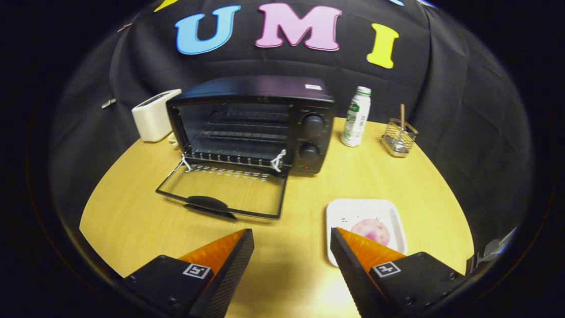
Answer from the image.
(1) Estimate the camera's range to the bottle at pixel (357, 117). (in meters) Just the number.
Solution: 0.419
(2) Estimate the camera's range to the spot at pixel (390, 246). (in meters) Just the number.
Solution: 0.209
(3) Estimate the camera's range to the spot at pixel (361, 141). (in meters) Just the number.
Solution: 0.507
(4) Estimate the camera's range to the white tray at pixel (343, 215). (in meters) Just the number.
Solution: 0.272
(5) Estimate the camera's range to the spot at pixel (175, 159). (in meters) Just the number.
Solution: 0.405
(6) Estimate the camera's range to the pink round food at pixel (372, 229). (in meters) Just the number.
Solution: 0.240
